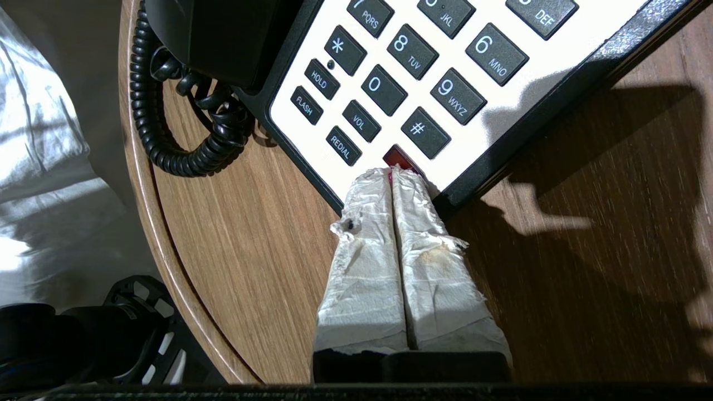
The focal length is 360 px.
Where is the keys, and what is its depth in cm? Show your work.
Pixel: (415, 52)
Edge pixels: (395, 36), (428, 68)
Span in pixels = sqrt((428 - 395)**2 + (68 - 36)**2) = 46 px
True span ~ 1.5 cm
Depth = focal length * true span / span in pixels = 360 * 1.5 / 46 = 11.7 cm
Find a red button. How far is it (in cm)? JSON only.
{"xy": [397, 158], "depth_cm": 12.5}
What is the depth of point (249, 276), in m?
0.226
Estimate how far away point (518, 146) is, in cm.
10.2
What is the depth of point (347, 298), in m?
0.078
